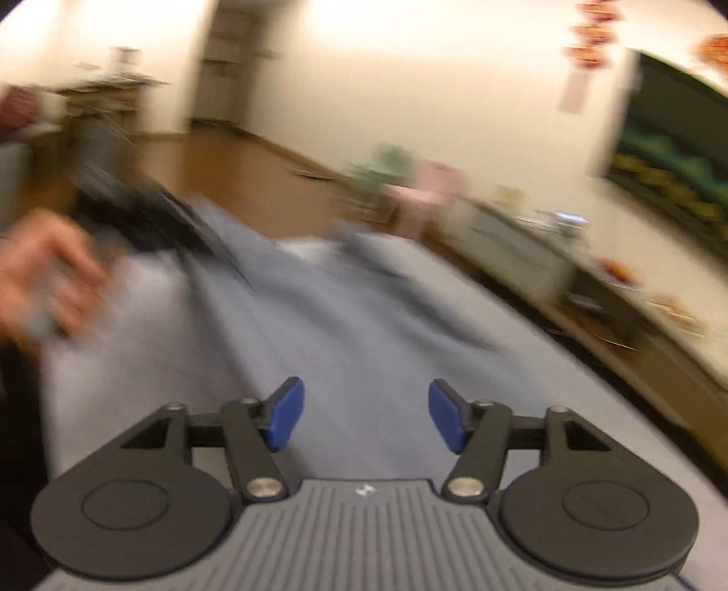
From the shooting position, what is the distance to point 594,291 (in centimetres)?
152.1

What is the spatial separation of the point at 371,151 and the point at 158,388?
2937mm

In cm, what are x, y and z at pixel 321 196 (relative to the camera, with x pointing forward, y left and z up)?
(252.6, 35.9, 94.9)

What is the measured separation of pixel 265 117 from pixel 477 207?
12.782ft

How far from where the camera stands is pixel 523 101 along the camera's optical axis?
1.65 metres

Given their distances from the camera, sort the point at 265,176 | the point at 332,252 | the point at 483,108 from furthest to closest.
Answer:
the point at 265,176 → the point at 483,108 → the point at 332,252

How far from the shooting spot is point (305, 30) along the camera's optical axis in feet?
10.07

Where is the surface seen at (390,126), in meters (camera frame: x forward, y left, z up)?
(2.533, -0.194, 1.608)

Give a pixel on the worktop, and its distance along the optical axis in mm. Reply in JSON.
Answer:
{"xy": [150, 346], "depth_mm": 306}

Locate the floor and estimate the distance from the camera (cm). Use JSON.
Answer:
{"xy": [237, 168], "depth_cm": 269.1}

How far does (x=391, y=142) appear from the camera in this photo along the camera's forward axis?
8.447 feet

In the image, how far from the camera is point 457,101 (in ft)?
6.61

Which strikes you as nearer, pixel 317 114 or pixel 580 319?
pixel 580 319

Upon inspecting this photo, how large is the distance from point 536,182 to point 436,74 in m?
1.19

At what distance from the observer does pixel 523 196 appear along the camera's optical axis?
184.8 cm

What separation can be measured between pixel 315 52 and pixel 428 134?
7.007 feet

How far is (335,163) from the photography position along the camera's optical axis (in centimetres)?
314.1

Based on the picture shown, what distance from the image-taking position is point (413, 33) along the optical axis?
6.812 feet

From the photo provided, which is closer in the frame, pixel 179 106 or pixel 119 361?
pixel 119 361
